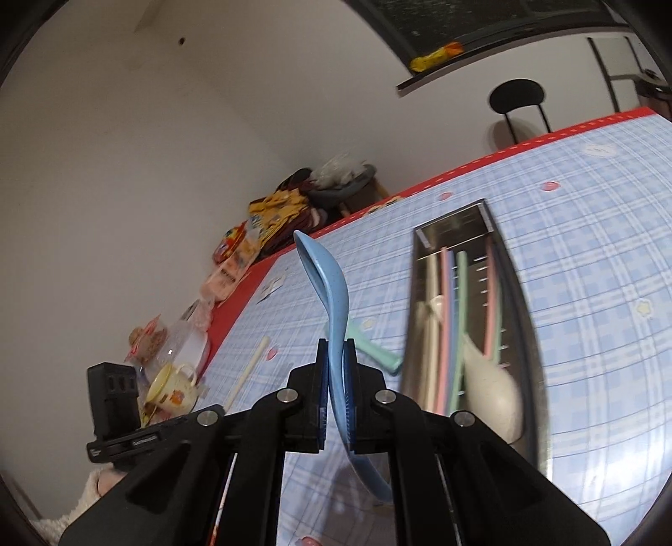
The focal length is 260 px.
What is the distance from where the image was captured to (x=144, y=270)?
0.72 metres

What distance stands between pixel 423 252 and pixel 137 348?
24.77 inches

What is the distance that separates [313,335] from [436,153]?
3.525 ft

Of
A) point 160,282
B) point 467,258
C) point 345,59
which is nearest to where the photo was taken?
point 467,258

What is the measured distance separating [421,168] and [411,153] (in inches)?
3.48

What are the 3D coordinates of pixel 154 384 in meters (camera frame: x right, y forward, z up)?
(-0.385, 0.423, -0.224)

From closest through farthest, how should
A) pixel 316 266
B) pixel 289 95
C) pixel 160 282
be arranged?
pixel 316 266 → pixel 160 282 → pixel 289 95

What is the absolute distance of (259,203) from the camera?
1.12 metres

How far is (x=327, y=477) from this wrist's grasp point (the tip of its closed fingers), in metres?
0.14

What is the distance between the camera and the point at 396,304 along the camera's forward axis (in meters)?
0.29

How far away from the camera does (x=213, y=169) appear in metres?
1.01

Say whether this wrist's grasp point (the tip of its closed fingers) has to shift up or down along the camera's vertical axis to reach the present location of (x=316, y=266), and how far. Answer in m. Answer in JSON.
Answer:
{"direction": "up", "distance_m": 0.043}

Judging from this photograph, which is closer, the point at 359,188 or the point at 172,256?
the point at 172,256

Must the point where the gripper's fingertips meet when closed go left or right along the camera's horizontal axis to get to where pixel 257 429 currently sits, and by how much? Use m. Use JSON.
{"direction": "left", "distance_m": 0.023}

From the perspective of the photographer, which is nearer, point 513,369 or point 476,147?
point 513,369

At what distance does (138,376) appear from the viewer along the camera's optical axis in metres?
0.56

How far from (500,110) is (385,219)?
2.505ft

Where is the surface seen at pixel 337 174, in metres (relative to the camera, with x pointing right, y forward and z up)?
(0.012, 1.034, 0.447)

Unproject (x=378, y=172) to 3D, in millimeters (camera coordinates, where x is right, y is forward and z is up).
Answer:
(222, 1203, 533)

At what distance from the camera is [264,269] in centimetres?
75.3

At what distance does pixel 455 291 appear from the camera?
0.727 feet

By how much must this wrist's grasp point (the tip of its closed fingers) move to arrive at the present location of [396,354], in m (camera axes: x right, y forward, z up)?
(0.059, 0.106, -0.035)

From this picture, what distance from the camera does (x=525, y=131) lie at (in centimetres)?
74.3

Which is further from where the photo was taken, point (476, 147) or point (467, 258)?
point (476, 147)

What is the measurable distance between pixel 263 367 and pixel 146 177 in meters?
0.92

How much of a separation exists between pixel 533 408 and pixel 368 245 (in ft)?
1.19

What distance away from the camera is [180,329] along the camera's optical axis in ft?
1.75
